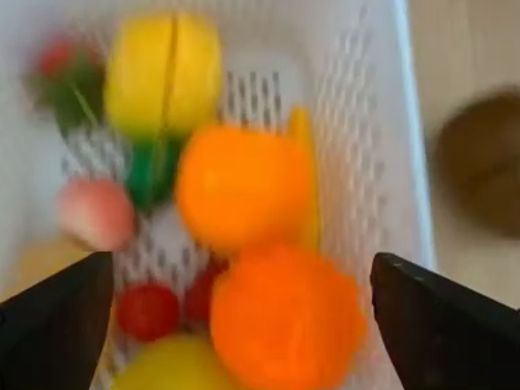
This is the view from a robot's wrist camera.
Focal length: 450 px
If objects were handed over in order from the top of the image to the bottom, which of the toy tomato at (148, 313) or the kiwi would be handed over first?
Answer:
The kiwi
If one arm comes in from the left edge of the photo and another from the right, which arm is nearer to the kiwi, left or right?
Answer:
Right
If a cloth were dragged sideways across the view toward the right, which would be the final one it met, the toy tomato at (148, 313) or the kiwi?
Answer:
The kiwi
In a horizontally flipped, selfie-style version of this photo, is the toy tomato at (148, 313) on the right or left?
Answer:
Right
